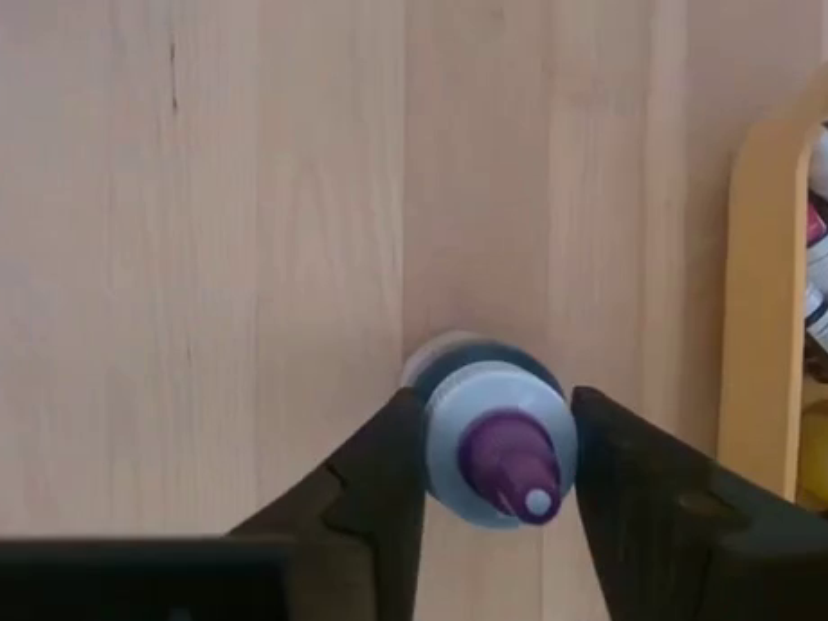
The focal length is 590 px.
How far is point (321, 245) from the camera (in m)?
0.19
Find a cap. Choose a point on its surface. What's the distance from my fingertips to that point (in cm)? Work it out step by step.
Where the fingertips would meet: pixel (487, 421), depth ≈ 10.9 cm
Cap: pixel (510, 468), depth ≈ 8.3 cm
Ahead = object depth - fingertip depth = 8.3 - 10.9 = -2.6 cm
Right of the fingertips ≈ 0.1 cm
Down from the fingertips ≈ 0.2 cm
Distance = sqrt(ahead^2 + right^2 + down^2) = sqrt((-2.6)^2 + 0.1^2 + 0.2^2) = 2.6 cm
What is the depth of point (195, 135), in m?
0.19
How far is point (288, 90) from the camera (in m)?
0.19
